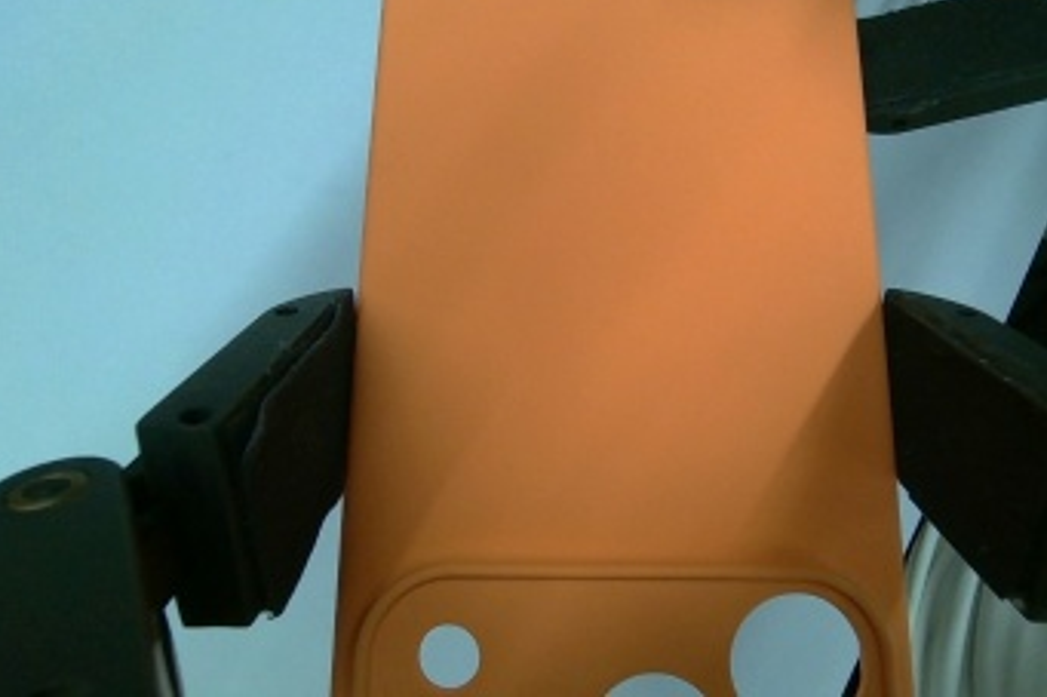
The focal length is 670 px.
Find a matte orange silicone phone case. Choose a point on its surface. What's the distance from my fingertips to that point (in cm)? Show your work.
Where the fingertips would meet: pixel (633, 340), depth: about 11.2 cm
Matte orange silicone phone case: pixel (621, 474), depth: about 8.8 cm
Forward = object depth - fingertip depth = 8.8 - 11.2 = -2.4 cm
Right of the fingertips: about -0.4 cm
Down from the fingertips: about 1.7 cm
Distance = sqrt(forward^2 + right^2 + down^2) = sqrt((-2.4)^2 + (-0.4)^2 + 1.7^2) = 3.0 cm
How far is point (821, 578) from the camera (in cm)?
8.6
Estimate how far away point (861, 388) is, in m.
0.091
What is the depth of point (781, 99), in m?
0.096
